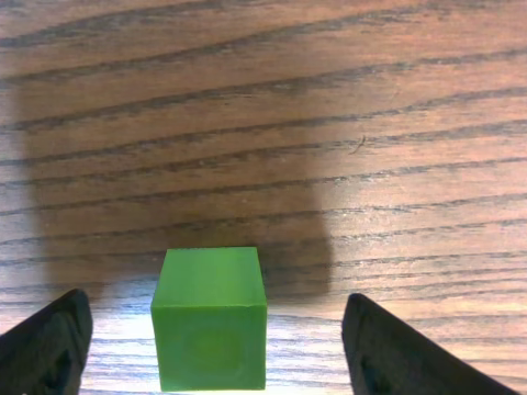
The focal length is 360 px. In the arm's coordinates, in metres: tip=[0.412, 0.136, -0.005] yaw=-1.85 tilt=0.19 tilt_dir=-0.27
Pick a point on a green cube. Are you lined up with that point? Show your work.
Green cube: at (208, 318)
Spot straight below the gripper: (215, 311)
Gap right in the image ≈ -0.002 m
Gap up in the image ≈ 0.010 m
Image right, in the arm's axes = (cos(yaw), sin(yaw)) = (cos(-1.85), sin(-1.85)) = (-0.276, -0.961)
Image up, in the arm's axes = (-sin(yaw), cos(yaw)) = (0.961, -0.276)
Move = gap right * image right + gap up * image up = -0.002 * (-0.276, -0.961) + 0.010 * (0.961, -0.276) = (0.010, -0.001) m
Target = tip + move = (0.412, 0.136) + (0.010, -0.001) = (0.422, 0.135) m
Length of the move = sqrt(0.010^2 + (-0.001)^2) = 0.010 m
Lined up (within 0.02 m)? 0.010 < 0.02, so yes
